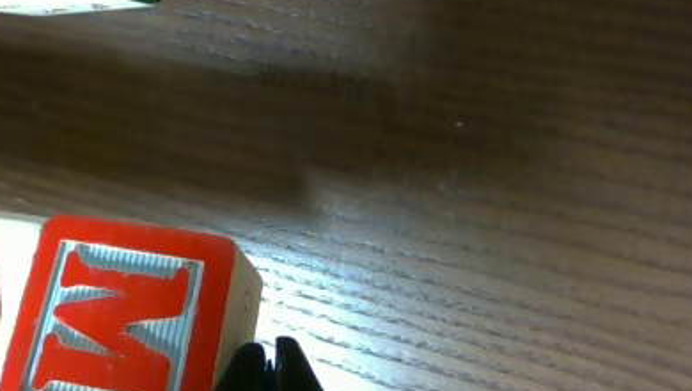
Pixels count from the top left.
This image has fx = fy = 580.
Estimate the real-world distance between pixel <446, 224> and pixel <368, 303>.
Close to 25 mm.

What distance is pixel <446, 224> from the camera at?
Depth: 130 mm.

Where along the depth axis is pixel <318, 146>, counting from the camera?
128 mm.

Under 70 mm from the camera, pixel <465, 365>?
no

